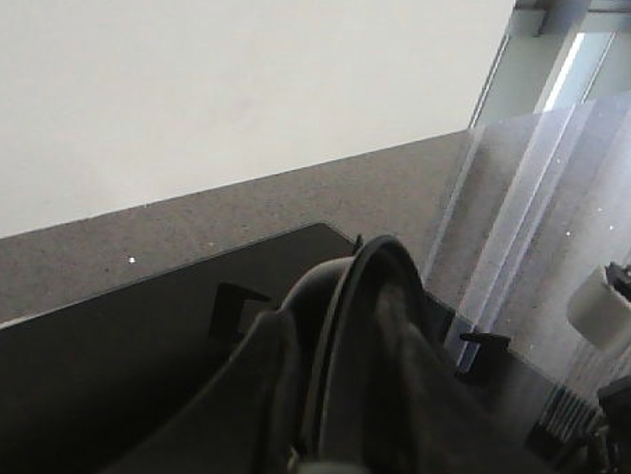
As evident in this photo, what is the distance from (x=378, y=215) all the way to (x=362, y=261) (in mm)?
620

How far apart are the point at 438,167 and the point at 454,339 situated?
0.40 meters

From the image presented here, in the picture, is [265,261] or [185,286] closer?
[185,286]

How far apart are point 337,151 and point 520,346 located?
0.35 m

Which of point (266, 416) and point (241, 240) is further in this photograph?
point (241, 240)

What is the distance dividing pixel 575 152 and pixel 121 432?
0.95 meters

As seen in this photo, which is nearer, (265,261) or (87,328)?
(87,328)

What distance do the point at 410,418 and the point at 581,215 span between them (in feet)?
2.95

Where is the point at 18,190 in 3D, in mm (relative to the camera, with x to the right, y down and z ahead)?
(-235, -37, 556)

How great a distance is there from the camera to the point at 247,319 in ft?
1.72

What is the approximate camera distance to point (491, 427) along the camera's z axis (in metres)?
0.09

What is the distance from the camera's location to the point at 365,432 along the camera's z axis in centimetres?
12.1

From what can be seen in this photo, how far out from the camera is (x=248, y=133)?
2.350ft

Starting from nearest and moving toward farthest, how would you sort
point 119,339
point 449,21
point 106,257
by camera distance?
point 119,339 → point 106,257 → point 449,21

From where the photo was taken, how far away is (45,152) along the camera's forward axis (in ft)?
1.81

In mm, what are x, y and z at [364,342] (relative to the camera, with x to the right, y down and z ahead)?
(11, 24, 159)

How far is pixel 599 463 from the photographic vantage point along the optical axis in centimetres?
29.3

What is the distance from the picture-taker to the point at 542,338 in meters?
0.65

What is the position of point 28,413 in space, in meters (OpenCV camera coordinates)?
(-0.173, 0.106, 0.428)

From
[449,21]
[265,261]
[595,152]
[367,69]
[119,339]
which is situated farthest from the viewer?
[595,152]

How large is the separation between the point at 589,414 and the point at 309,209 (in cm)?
35.2

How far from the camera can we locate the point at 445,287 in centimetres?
68.5

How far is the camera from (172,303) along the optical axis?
1.835ft
